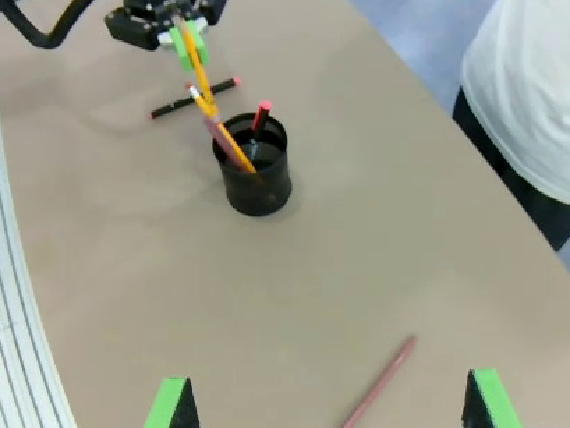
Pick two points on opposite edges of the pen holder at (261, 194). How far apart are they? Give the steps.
Real size ≈ 12.0 cm
Edge pixels: (246, 113), (256, 214)
Size in pixels = √((256 − 246)² + (214 − 113)²) = 101 px
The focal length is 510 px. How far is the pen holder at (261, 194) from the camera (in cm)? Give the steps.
Distance from the camera = focal length × real size / size in pixels = 510 × 12.0 / 101 = 60.6 cm
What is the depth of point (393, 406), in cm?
51.6
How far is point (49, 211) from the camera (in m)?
0.611
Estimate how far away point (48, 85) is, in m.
0.704
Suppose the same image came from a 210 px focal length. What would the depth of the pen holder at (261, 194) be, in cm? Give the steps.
Distance from the camera = focal length × real size / size in pixels = 210 × 12.0 / 101 = 25.0 cm
